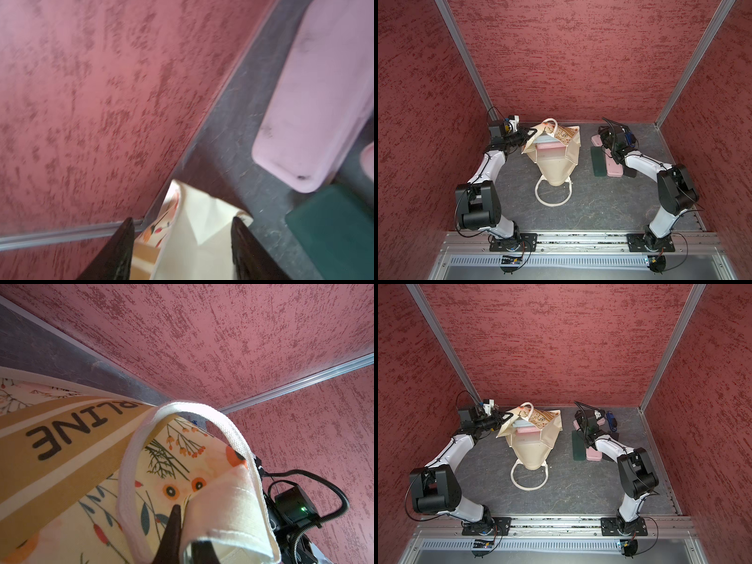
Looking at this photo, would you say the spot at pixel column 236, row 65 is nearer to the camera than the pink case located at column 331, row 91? No
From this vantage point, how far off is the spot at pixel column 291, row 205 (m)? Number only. 0.228
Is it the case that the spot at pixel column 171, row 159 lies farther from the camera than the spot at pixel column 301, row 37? Yes
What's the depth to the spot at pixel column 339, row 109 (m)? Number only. 0.176
